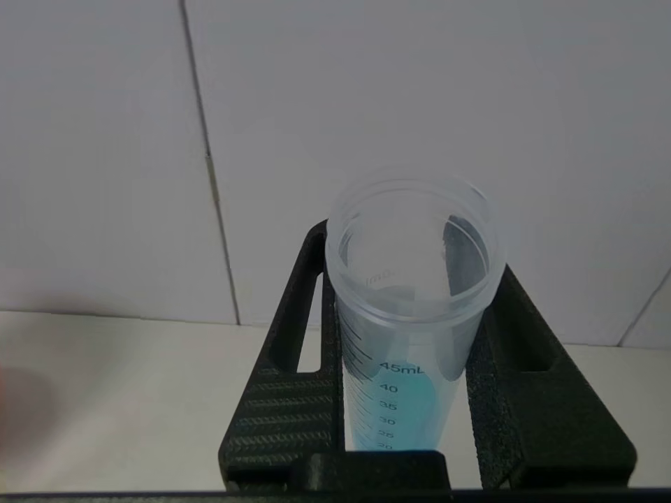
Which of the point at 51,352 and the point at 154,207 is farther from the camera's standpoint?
the point at 51,352

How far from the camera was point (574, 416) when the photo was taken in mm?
67

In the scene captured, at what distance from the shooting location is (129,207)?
15.20 inches

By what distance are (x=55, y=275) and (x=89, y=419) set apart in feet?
0.470

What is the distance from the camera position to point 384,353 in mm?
94

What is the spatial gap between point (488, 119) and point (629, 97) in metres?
0.094

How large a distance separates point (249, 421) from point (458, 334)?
0.043 meters

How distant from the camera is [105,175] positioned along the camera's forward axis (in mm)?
366

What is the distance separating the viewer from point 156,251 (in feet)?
1.369

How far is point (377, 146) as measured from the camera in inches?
13.01

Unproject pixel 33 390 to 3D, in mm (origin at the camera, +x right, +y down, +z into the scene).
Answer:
(-275, 127, 425)

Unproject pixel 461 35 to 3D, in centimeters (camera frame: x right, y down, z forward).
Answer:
(7.9, -13.5, 27.5)

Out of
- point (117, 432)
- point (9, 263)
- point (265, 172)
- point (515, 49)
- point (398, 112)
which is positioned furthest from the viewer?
point (9, 263)

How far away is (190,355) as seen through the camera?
45.7 centimetres

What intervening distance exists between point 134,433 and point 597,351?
18.08 inches

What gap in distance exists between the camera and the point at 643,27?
26.2 cm

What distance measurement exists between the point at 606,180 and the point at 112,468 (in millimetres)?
455

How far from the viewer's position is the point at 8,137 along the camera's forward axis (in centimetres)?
34.8

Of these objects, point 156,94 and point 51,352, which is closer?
point 156,94

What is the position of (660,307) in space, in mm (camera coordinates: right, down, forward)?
(318, 54, 421)

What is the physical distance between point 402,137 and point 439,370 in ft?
0.829

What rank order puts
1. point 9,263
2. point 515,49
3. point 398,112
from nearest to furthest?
1. point 515,49
2. point 398,112
3. point 9,263
